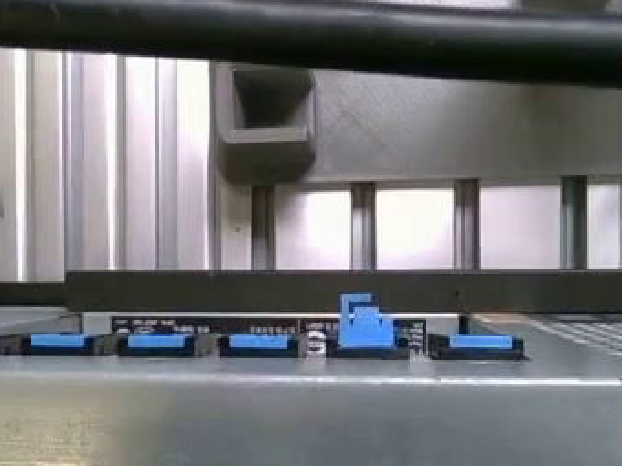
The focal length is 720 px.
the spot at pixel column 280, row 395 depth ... 0.112m
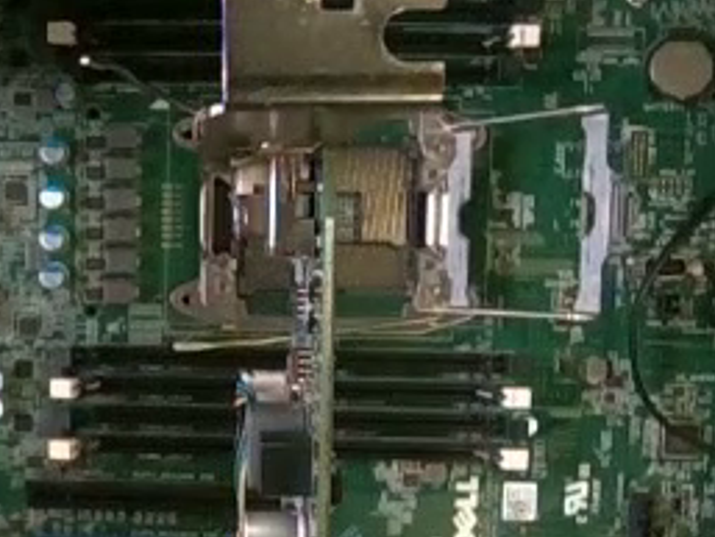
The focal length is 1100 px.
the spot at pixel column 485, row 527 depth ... 0.376m
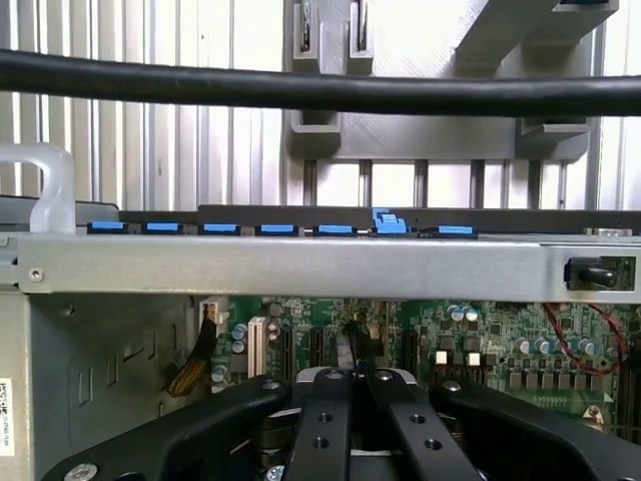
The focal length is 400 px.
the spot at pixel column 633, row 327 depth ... 0.256m
